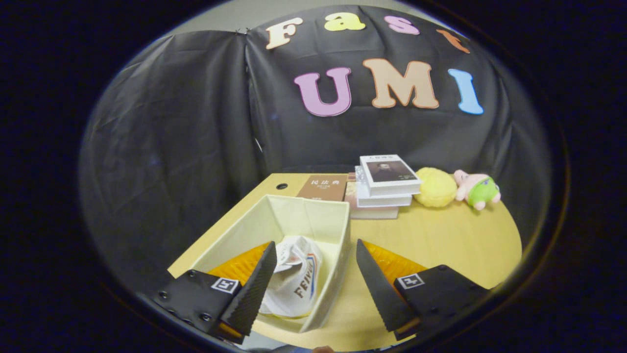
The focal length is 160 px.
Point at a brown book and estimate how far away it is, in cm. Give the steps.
Pixel: (323, 188)
Opposite edges: (303, 186), (345, 188)
Span in pixels = sqrt((345 - 303)^2 + (188 - 186)^2) = 42 px
Actual span: about 16.1 cm
Distance = focal length * actual span / span in pixels = 160 * 16.1 / 42 = 61.3 cm
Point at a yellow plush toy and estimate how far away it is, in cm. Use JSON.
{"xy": [436, 187], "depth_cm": 40.7}
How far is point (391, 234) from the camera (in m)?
0.385
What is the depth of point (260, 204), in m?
0.339
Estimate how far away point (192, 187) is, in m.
0.586
